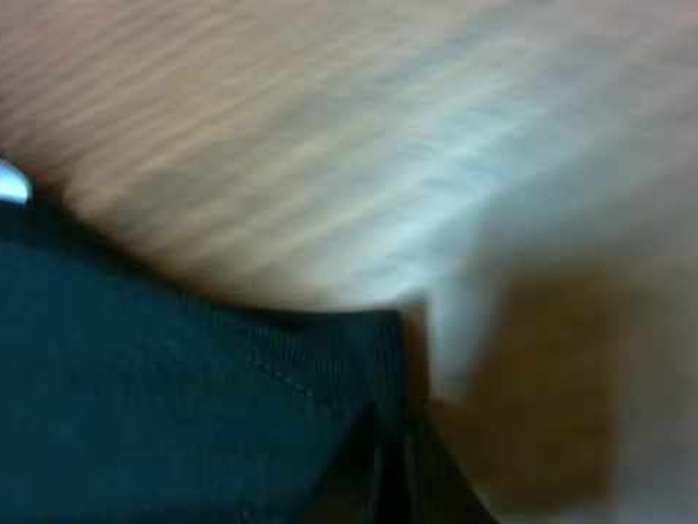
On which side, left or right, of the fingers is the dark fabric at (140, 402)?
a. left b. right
a.

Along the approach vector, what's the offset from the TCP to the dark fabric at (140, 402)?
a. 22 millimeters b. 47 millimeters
a.

